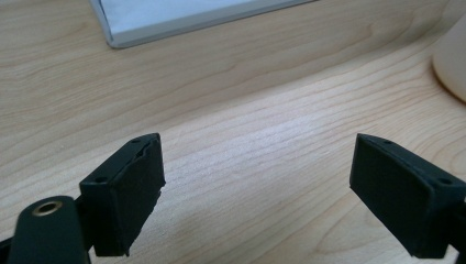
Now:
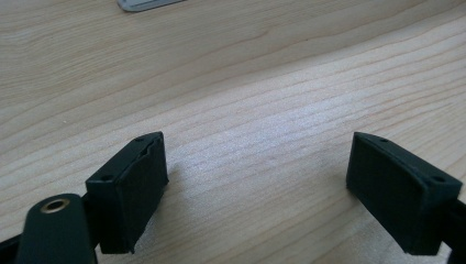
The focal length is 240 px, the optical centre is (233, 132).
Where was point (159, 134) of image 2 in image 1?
on the gripper
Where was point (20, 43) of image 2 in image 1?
[19, 77]
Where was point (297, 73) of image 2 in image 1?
[258, 101]
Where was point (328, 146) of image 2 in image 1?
[280, 162]
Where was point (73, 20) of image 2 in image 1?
[66, 55]
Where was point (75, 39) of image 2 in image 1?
[68, 72]
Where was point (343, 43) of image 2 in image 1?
[296, 75]
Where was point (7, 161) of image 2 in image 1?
[12, 182]
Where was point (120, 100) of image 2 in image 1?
[110, 127]
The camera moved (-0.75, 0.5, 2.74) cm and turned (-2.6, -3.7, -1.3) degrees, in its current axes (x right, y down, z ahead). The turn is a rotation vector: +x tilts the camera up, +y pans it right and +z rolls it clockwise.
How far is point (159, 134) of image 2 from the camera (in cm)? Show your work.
In image 1: it moves with the camera, so can't triangulate
Depth by eye ≈ 8.7 cm
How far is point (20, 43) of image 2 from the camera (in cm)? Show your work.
In image 1: (19, 77)
Lens distortion: small
With the camera's turn undone = (19, 77) rotated by (2.6, 3.7, 1.3) degrees = (44, 64)
Shift in x = 44 - 20 = 24 px
Pixels from centre = 44 - 233 = -189 px
Depth = (focal length · move right - pixels from centre · move ahead) / shift = (240 · (-0.75) - (-189) · 2.74) / 24 = (-180 - (-517.86)) / 24 = 337.86 / 24 = 14.1 cm
